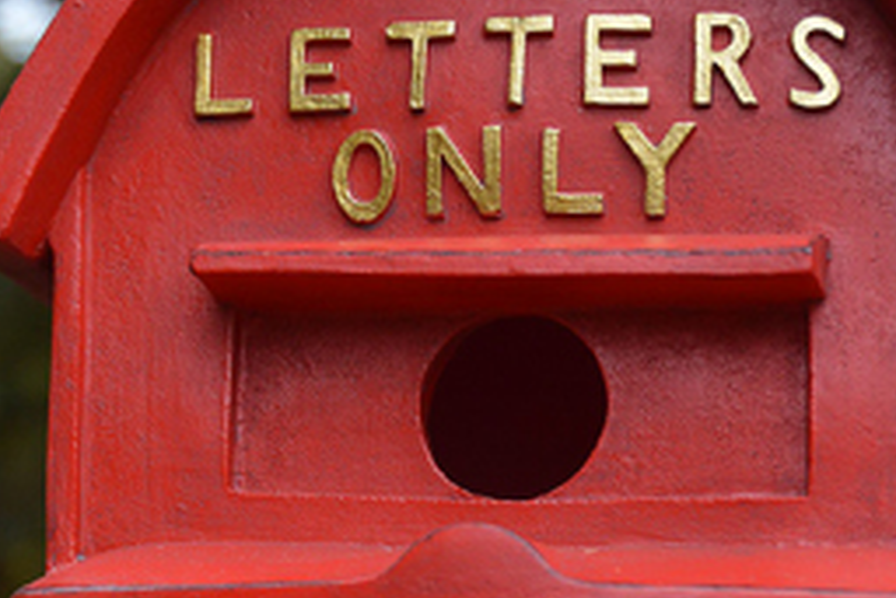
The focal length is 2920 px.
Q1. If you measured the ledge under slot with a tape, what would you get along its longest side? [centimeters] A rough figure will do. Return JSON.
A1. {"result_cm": 11}

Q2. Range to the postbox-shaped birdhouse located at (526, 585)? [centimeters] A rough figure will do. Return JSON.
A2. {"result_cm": 47}

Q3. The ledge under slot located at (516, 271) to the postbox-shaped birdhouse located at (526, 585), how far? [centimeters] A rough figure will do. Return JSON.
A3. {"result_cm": 6}

